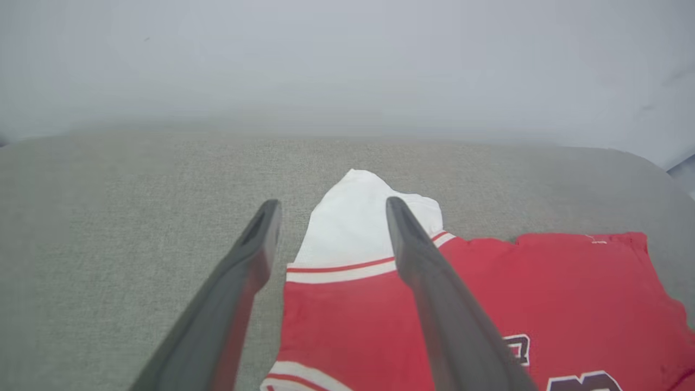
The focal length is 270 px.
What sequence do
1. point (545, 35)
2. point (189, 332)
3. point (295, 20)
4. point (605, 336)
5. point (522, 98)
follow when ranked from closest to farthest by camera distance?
point (189, 332) < point (605, 336) < point (295, 20) < point (545, 35) < point (522, 98)

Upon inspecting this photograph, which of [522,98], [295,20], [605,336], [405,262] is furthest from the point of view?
[522,98]

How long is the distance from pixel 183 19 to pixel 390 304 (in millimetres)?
438

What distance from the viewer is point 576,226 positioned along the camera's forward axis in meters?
0.330

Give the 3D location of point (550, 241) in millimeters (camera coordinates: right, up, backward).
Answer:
(240, -65, -305)

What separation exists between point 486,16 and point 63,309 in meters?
0.595

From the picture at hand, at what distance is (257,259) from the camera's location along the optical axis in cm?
8.1

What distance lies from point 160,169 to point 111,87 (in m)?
0.256

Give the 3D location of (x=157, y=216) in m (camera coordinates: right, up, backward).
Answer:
(-0.181, -0.029, -0.254)

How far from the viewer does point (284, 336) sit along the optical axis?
0.206m

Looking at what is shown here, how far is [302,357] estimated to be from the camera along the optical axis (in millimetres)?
200

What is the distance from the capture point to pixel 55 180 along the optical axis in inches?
10.45

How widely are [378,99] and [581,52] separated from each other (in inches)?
14.93

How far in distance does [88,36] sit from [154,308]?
400mm

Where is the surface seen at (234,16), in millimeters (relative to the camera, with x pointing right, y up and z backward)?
(-152, 233, -360)

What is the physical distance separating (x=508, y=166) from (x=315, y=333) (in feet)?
1.155

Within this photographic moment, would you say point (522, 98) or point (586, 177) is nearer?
point (586, 177)

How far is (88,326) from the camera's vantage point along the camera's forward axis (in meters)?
0.190

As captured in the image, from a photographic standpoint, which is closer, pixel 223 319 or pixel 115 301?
pixel 223 319

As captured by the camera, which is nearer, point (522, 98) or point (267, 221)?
point (267, 221)

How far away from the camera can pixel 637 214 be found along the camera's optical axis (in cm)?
37.5

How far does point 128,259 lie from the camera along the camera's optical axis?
8.82 inches

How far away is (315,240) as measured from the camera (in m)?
0.259
